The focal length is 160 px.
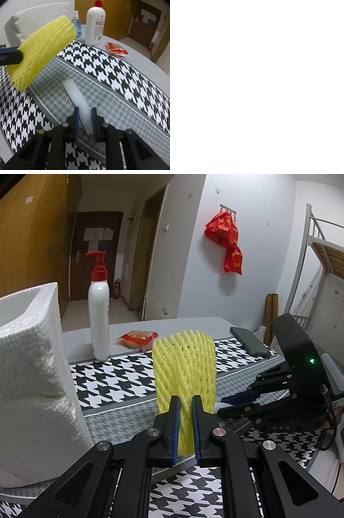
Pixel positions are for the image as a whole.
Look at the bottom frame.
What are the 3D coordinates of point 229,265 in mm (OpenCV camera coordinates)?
(498, -735, 1286)

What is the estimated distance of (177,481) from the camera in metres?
0.13

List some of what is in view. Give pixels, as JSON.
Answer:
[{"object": "yellow foam net", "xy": [184, 369]}]

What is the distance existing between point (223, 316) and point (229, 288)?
0.30 meters

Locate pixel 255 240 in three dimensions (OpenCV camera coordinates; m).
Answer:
(0.852, -1.162, 1.315)

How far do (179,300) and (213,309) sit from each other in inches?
15.54

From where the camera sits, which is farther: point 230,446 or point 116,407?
point 116,407

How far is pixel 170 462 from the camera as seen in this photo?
0.06 m

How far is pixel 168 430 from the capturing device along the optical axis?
0.08 metres

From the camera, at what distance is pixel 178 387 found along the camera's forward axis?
5.03 inches

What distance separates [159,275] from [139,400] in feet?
5.41

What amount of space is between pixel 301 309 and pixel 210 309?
136.7cm

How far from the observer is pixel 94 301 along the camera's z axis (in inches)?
9.27

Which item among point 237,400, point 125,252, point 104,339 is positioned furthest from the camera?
point 125,252

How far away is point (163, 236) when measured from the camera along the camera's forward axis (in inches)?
58.44

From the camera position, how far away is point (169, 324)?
1.583 feet

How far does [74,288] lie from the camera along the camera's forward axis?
115.41 inches

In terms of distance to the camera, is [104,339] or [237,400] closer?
[237,400]
